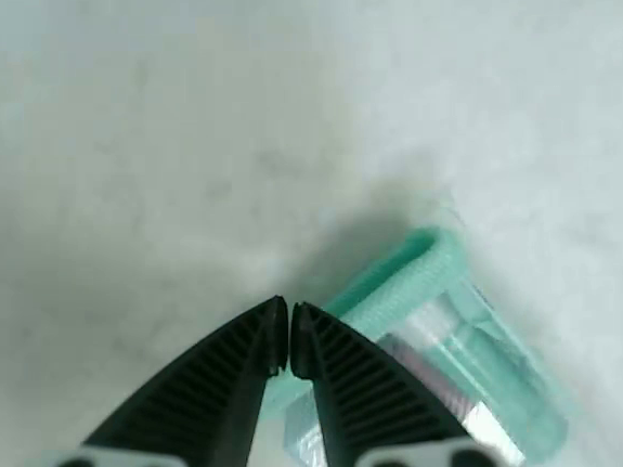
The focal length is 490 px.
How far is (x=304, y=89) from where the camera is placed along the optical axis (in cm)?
14.3

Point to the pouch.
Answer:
(410, 268)

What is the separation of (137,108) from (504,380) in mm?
144

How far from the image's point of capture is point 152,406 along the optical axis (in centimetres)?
9.2

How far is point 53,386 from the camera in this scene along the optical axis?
159 millimetres

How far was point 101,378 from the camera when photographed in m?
0.158

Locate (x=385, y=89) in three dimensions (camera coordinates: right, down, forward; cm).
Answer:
(2.1, -4.2, 14.3)

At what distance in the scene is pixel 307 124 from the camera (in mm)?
144

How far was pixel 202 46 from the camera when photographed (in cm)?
14.0

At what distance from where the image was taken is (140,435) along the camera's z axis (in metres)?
0.085

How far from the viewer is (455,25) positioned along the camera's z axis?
0.462ft

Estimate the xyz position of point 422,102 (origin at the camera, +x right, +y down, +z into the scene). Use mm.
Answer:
(32, -38, 144)

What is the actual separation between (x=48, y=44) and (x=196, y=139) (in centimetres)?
4.9

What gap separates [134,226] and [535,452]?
0.501 feet

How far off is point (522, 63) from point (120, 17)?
11.6 centimetres
